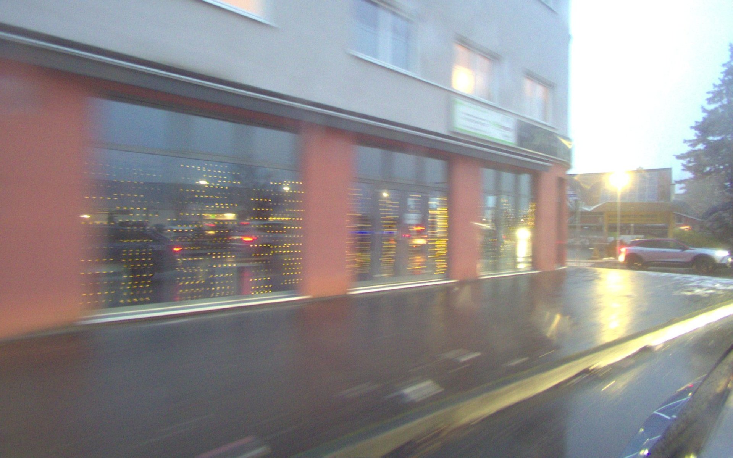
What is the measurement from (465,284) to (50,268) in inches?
302

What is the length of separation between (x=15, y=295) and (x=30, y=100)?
2133 mm

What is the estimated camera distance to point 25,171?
430 centimetres

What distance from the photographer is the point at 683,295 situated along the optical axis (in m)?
7.63

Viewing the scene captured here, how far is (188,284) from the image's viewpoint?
546 centimetres

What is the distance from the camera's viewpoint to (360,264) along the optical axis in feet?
26.1

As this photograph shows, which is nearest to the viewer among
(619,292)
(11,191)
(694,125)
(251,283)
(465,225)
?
(11,191)

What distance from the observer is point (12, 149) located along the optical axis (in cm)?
423

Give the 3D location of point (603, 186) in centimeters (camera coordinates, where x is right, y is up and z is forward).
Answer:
(3328, 505, 5207)

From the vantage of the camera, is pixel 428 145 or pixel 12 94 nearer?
pixel 12 94

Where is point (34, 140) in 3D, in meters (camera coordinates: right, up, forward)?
(-3.75, 0.93, 4.35)

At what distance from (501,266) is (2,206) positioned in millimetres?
11168

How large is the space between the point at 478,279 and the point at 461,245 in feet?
3.12

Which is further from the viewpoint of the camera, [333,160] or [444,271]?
[444,271]

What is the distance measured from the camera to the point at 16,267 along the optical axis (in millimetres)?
4251

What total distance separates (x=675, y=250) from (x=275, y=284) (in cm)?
1885

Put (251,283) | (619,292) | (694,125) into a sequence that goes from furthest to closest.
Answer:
(694,125) > (619,292) > (251,283)

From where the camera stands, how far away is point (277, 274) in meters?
6.79

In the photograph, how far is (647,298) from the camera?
719 cm

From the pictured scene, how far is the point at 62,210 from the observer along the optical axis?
4513 mm

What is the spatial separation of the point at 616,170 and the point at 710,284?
5238 cm

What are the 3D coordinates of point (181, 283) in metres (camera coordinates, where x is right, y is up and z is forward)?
(-2.56, -0.80, 5.38)

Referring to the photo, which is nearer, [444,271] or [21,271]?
[21,271]
